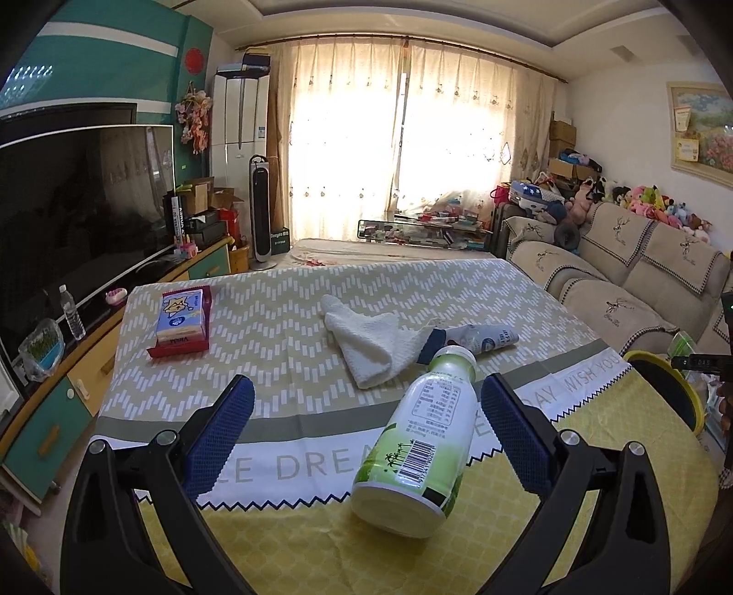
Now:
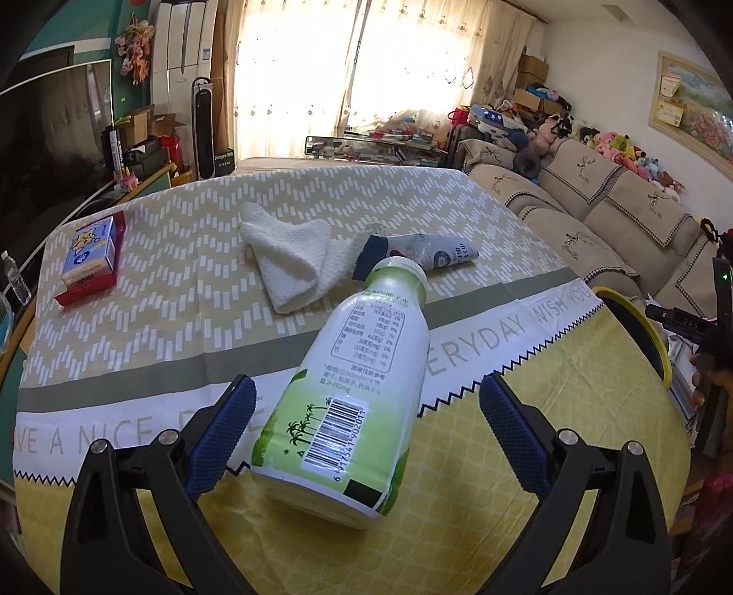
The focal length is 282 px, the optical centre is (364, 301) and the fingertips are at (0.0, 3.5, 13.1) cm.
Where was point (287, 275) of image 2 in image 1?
[366, 359]
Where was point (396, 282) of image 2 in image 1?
[453, 365]
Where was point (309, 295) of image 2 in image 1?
[385, 375]
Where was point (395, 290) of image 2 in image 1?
[453, 371]
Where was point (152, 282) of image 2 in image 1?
[245, 353]
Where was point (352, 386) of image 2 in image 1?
[426, 433]
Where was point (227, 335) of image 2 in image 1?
[318, 402]
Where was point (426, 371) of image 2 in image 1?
[474, 432]
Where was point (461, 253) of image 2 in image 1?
[504, 339]
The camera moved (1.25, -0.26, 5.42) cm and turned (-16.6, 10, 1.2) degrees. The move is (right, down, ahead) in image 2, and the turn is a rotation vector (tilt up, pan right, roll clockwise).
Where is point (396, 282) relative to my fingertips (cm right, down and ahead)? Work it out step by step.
Match in image 1: (453, 365)
Lens distortion: small
Corrected for the turn = (453, 365) rotated by (16.6, -10, -1.2) degrees = (400, 280)
Parallax in x = 400 − 396 = 4 px, too small to triangulate
Estimated depth ≈ 15.7 cm
Right of the camera = (x − centre x) × depth / focal length = (396 − 364) × 15.7 / 282 = 1.8 cm
Down from the camera = (y − centre y) × depth / focal length = (282 − 301) × 15.7 / 282 = -1.1 cm
Offset = (right, down, depth) − fingertips = (1.8, -1.1, 15.7) − (0.0, 3.5, 13.1) = (1.8, -4.6, 2.6) cm
Would the fingertips close on that exact spot? no
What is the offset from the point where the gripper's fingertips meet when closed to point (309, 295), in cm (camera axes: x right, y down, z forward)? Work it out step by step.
Match in image 1: (385, 375)
Lens distortion: small
Corrected for the turn = (385, 375) rotated by (16.6, -10, -1.2) degrees = (336, 292)
Parallax in x = 336 − 309 = 27 px
Pixels from centre = 336 − 364 = -28 px
Depth = (focal length × move right − pixels from centre × move ahead) / parallax = (282 × 1.25 − (-28) × 5.42) / 27 = (352.5 − (-151.76)) / 27 = 504.26 / 27 = 18.7 cm
Right of the camera = (x − centre x) × depth / focal length = (309 − 364) × 18.7 / 282 = -3.6 cm
Down from the camera = (y − centre y) × depth / focal length = (295 − 301) × 18.7 / 282 = -0.4 cm
Offset = (right, down, depth) − fingertips = (-3.6, -0.4, 18.7) − (0.0, 3.5, 13.1) = (-3.6, -3.9, 5.6) cm
Would the fingertips close on that exact spot? no
